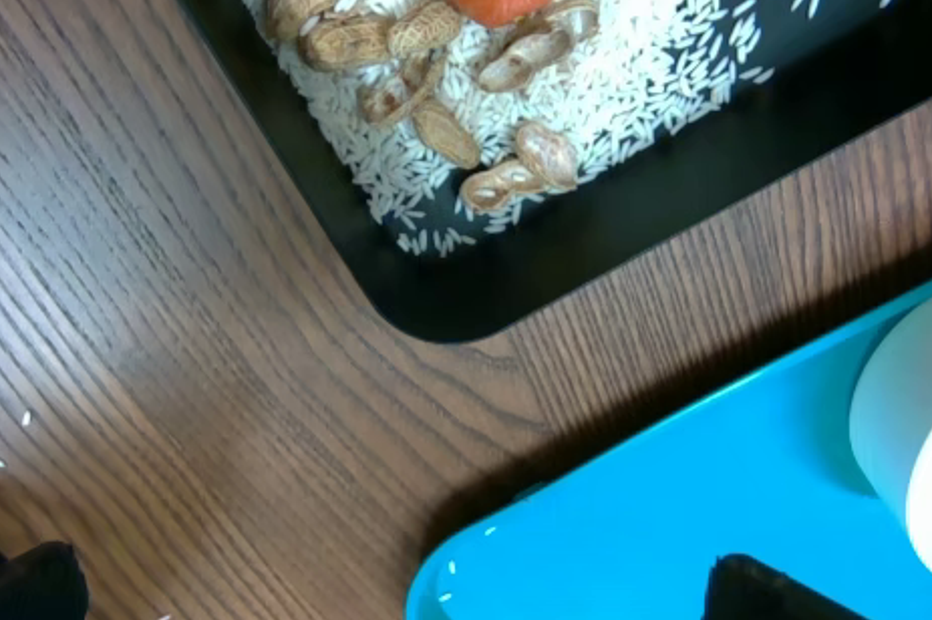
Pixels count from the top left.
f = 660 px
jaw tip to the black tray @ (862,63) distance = 18.4 cm
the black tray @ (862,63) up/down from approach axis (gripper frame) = up by 6.5 cm
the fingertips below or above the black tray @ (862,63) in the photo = below
